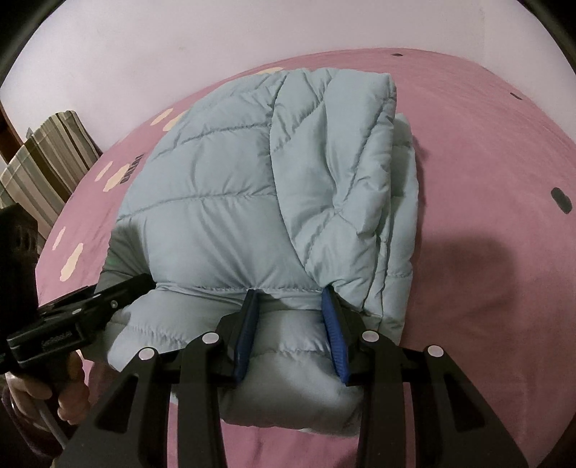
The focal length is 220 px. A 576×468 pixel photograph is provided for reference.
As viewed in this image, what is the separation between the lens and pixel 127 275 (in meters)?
0.131

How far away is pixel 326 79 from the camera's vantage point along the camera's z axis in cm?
12.2

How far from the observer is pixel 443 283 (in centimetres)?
11.4

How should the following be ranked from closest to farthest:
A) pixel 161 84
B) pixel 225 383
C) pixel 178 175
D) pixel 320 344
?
pixel 225 383, pixel 320 344, pixel 178 175, pixel 161 84

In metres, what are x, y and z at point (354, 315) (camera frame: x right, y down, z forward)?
(0.026, 0.031, 0.090)

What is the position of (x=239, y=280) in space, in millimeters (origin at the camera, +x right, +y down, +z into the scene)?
(-28, 20, 116)

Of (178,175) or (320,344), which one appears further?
(178,175)

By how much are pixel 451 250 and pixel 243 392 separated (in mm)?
145

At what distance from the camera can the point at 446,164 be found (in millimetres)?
155

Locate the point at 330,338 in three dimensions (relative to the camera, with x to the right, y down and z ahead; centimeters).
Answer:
(1.7, 4.2, 9.1)

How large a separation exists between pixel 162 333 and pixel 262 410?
0.206 ft

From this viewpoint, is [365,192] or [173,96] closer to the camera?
[365,192]

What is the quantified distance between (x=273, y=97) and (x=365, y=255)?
0.394 ft

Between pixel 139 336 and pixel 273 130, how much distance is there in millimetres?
143

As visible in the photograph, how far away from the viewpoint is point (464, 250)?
0.118 metres

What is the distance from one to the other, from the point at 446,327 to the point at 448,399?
72mm

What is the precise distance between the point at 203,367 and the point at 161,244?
9.2cm

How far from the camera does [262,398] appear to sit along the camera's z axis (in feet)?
0.244

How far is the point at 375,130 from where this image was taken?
0.100m

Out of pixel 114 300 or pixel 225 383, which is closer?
pixel 225 383

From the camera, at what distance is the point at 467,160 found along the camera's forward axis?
0.150 meters

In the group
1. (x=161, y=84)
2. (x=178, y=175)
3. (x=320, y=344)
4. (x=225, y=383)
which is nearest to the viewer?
(x=225, y=383)

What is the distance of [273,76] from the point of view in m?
0.139
